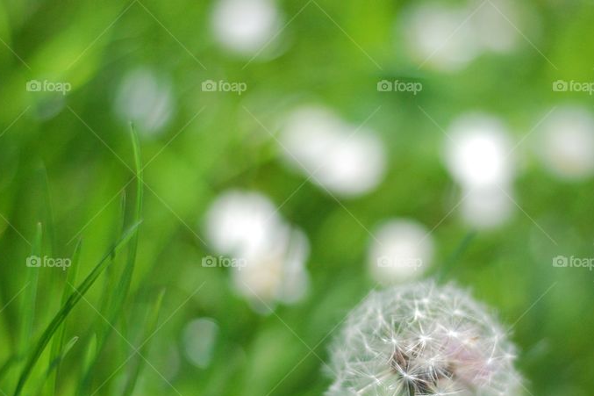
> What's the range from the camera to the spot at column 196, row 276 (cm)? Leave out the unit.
28.3
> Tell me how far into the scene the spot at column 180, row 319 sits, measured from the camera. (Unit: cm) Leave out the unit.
27.9
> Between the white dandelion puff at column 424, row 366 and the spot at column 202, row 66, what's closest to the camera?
white dandelion puff at column 424, row 366
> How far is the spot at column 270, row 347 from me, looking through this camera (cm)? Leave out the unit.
27.6
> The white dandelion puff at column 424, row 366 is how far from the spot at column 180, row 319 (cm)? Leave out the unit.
7.5
